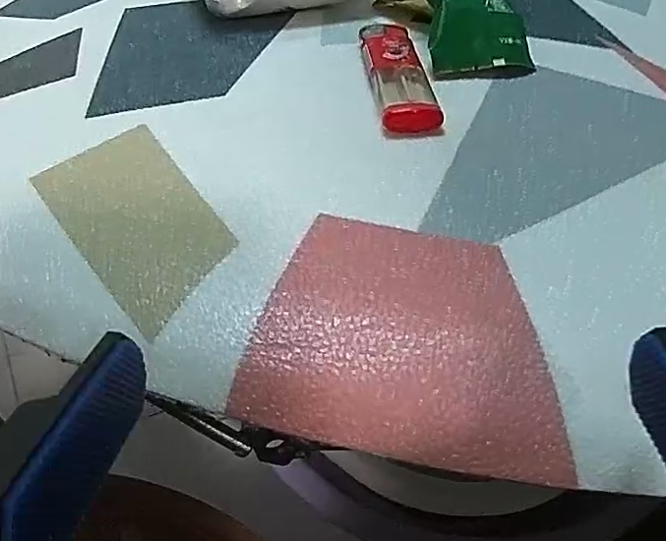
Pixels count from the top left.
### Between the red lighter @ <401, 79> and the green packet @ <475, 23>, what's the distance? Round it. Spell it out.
five centimetres

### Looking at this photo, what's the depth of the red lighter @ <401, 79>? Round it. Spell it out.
twenty-three centimetres

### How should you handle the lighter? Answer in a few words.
Grip its sides gently, without crushing it

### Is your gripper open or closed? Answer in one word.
Open

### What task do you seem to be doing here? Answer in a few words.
Picking up items from a table

